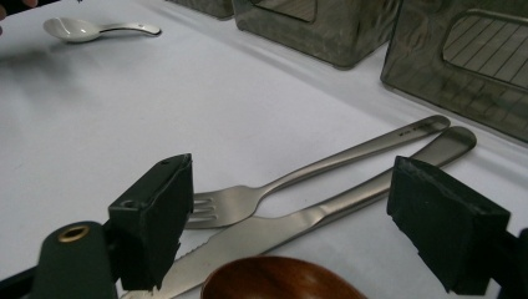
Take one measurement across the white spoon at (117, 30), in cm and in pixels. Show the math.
True size ≈ 13.5 cm
Endpoints: (45, 30), (160, 30)
Apparent size = 160 − 45 = 115 px
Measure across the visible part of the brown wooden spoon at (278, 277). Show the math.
True size ≈ 5.4 cm
Endpoints: (208, 277), (340, 277)
Apparent size = 340 − 208 = 132 px
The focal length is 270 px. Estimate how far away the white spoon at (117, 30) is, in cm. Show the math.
Depth = focal length × true size / apparent size = 270 × 13.5 / 115 = 31.7 cm
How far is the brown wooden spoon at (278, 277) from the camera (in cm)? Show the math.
Depth = focal length × true size / apparent size = 270 × 5.4 / 132 = 11.0 cm
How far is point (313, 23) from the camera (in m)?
0.218
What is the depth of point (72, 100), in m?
0.245
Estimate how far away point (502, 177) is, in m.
0.141
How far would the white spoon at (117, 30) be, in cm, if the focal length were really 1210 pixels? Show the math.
Depth = focal length × true size / apparent size = 1210 × 13.5 / 115 = 142.0 cm
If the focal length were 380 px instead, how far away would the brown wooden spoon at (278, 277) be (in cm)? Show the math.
Depth = focal length × true size / apparent size = 380 × 5.4 / 132 = 15.5 cm
